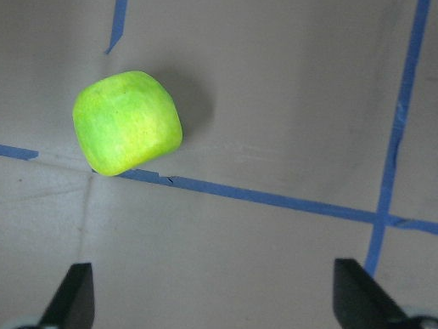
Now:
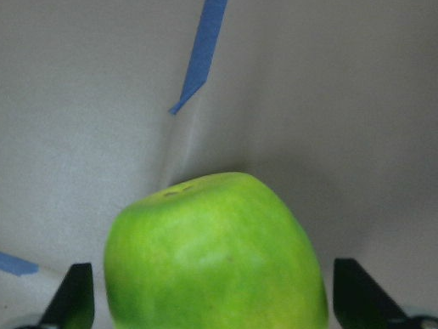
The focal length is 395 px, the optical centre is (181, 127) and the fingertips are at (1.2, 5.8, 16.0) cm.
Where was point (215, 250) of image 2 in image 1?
[119, 91]
